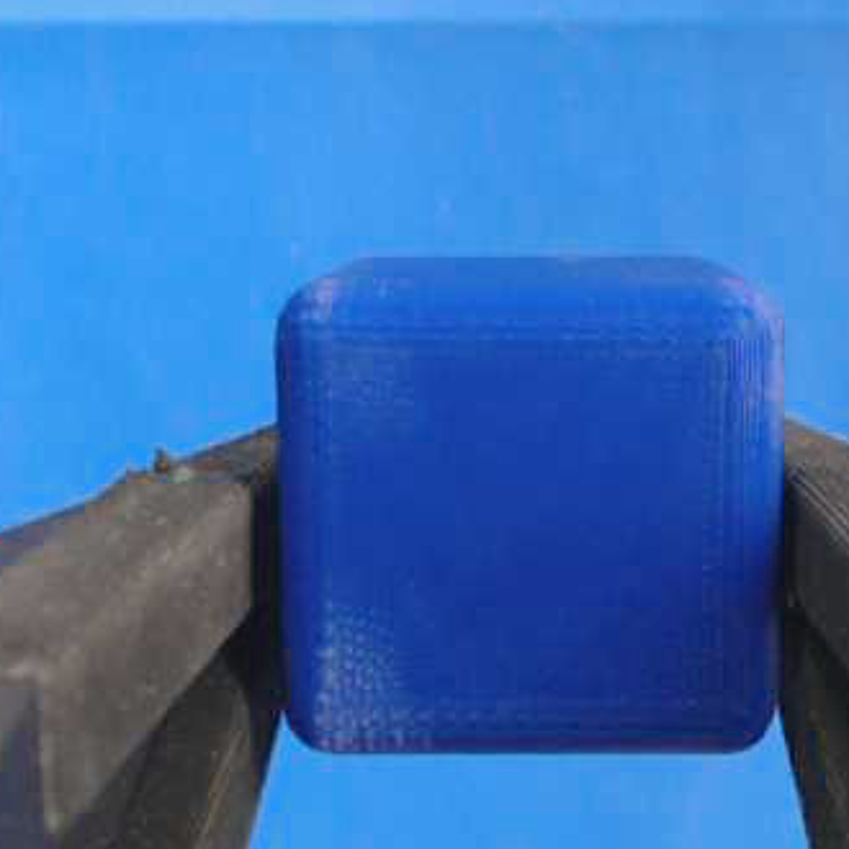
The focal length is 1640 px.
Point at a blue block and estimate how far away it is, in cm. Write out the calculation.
Pixel: (528, 505)
Opposite edges: (279, 504), (783, 504)
Size in the image = 783 - 279 = 504 px
True size ≈ 4.1 cm
Distance from the camera = focal length · true size / size in the image = 1640 · 4.1 / 504 = 13.3 cm
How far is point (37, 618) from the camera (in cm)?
10.5
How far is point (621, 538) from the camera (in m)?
0.133
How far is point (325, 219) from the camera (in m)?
0.351
